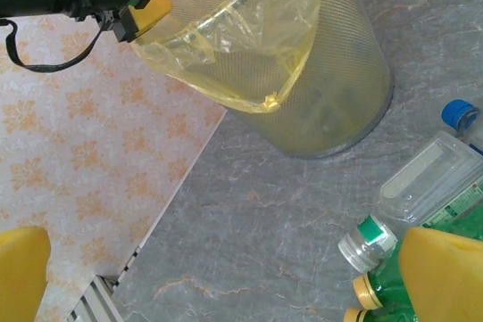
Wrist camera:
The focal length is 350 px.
In top-left-origin pixel coordinates, is the y of the orange-yellow cap at pixel (367, 296) minus the y of the blue cap at pixel (452, 113) negative or positive? Positive.
With the gripper at the image centre, which of its sides is less likely to bump the blue cap at pixel (452, 113), left or right? Left.
Would a person facing the camera see the orange-yellow cap at pixel (367, 296) to the right of the blue cap at pixel (452, 113)? Yes.
Say someone nudges the orange-yellow cap at pixel (367, 296) straight toward the middle of the picture. Would it slide right or left? Left.
